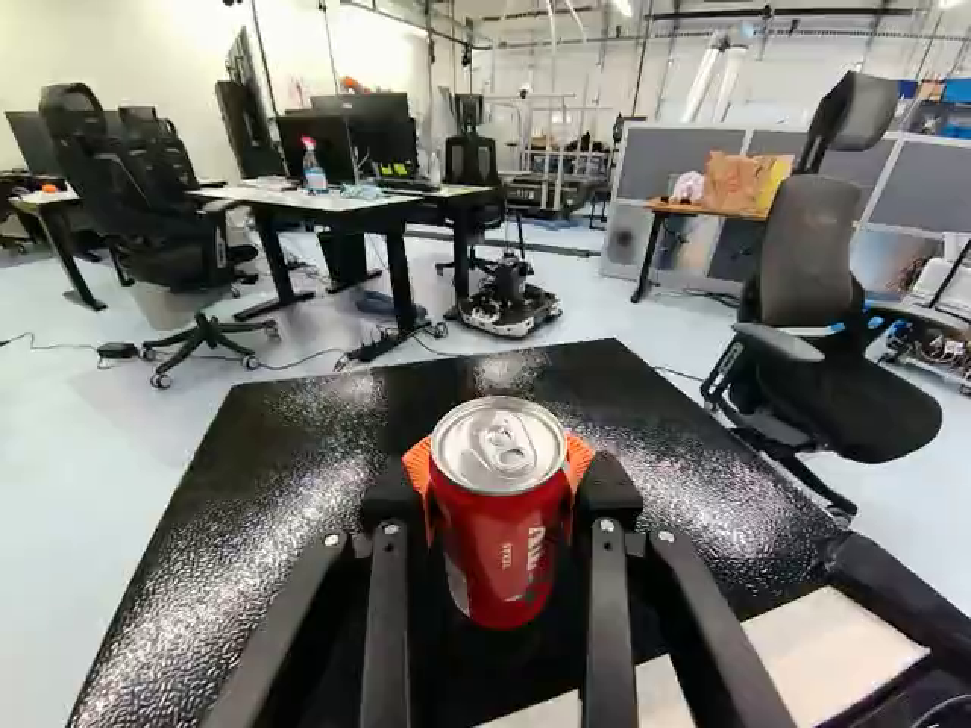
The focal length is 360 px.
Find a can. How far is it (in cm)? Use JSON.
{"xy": [501, 484], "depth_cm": 12.7}
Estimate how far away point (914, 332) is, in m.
1.897
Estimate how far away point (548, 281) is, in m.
3.284
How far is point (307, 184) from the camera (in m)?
1.813
